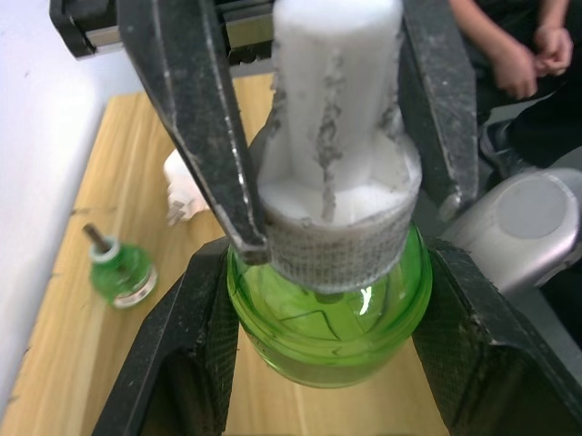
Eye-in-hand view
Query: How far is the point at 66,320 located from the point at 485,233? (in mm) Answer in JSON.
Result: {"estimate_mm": 362}
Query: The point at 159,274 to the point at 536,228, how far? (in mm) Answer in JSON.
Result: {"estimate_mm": 317}
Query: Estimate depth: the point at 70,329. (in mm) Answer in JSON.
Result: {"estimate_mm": 267}
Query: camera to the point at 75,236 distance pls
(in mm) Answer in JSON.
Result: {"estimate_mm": 330}
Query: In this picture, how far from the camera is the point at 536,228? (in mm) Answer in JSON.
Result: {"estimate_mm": 301}
